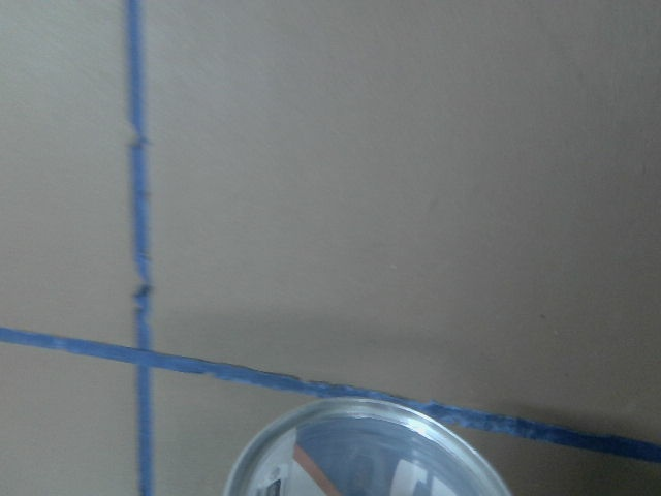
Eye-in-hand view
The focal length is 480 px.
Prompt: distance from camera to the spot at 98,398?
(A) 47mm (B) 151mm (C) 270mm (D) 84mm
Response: (C) 270mm

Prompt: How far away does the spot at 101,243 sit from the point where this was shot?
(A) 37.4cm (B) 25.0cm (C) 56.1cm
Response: (B) 25.0cm

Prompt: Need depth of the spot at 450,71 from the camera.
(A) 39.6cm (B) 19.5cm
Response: (B) 19.5cm

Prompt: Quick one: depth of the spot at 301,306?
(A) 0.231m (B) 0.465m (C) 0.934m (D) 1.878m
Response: (A) 0.231m

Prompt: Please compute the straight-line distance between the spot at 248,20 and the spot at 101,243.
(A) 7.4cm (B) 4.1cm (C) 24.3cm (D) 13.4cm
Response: (D) 13.4cm

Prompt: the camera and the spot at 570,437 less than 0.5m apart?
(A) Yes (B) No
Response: (A) Yes

